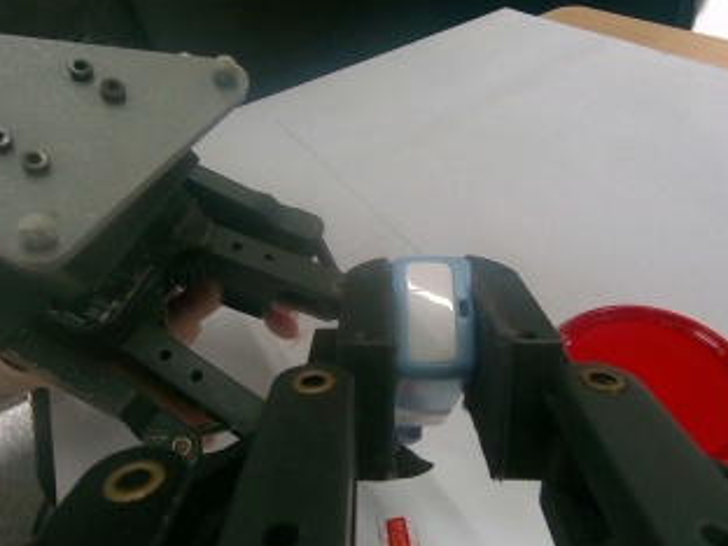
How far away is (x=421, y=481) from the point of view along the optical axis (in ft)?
0.619

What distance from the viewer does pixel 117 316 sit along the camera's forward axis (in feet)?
0.423

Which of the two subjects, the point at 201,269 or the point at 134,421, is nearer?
the point at 134,421

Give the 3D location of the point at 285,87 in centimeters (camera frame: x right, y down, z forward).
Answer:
(-17.1, -40.9, 112.1)

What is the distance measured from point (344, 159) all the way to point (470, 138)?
0.302ft

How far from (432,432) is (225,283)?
10.2 cm

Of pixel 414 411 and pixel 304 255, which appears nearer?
pixel 414 411

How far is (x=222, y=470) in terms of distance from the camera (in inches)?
2.60

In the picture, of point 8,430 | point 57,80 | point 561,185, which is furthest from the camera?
point 8,430

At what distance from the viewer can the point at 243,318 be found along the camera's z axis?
26.9cm

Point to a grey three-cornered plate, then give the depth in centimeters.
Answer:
(38, 134), 9.0 centimeters

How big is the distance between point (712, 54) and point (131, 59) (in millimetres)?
503

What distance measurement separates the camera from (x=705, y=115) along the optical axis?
1.088 feet

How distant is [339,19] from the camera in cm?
107.8

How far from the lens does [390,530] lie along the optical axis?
0.582 ft

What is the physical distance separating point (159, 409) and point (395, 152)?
0.274 m

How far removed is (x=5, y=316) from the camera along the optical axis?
123mm

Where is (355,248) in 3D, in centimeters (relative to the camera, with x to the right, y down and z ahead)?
(-0.4, -1.4, 29.5)
